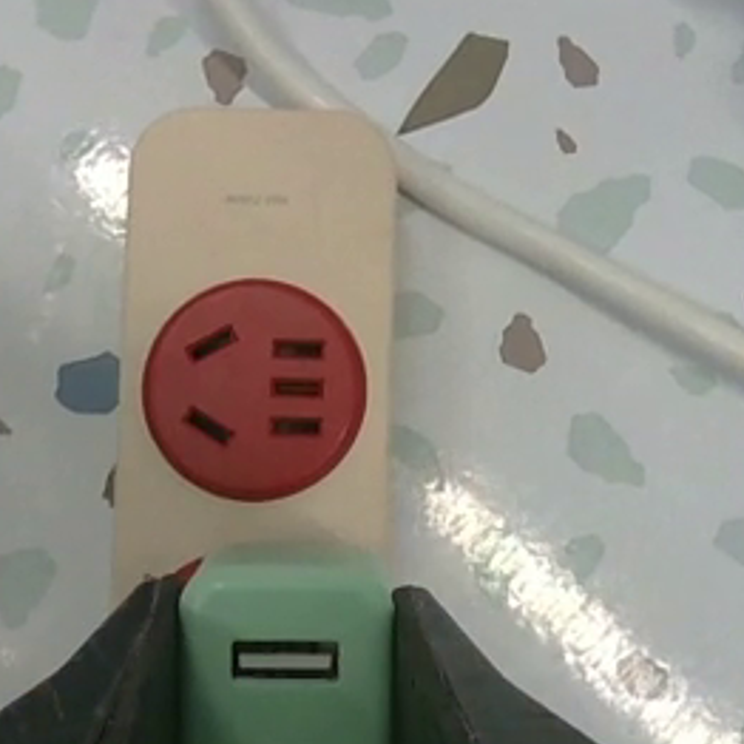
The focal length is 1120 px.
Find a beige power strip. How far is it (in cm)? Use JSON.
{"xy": [239, 194], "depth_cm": 18.7}
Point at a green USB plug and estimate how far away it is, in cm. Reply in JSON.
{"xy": [285, 626], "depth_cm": 12.9}
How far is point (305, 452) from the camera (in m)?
0.182
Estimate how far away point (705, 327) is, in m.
0.203
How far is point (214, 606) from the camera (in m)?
0.130
